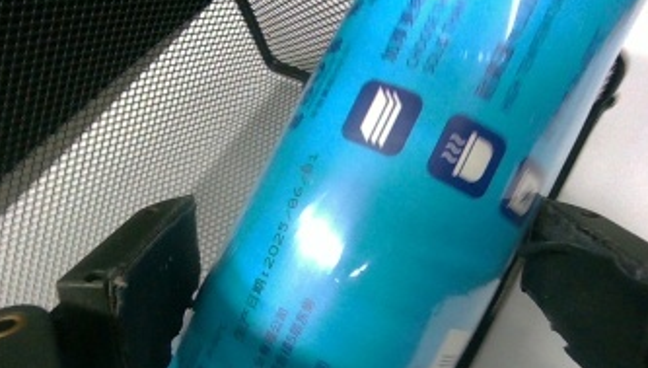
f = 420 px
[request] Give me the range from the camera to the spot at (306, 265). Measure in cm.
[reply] Approximately 6.7 centimeters
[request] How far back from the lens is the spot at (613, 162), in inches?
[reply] Approximately 7.4 inches
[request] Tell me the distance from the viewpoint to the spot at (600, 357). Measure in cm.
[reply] Approximately 7.4 centimeters
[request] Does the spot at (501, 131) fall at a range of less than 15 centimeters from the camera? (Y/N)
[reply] Y
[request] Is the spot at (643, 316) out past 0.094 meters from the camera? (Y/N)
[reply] N
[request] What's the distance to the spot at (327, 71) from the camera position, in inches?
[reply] Approximately 3.0 inches
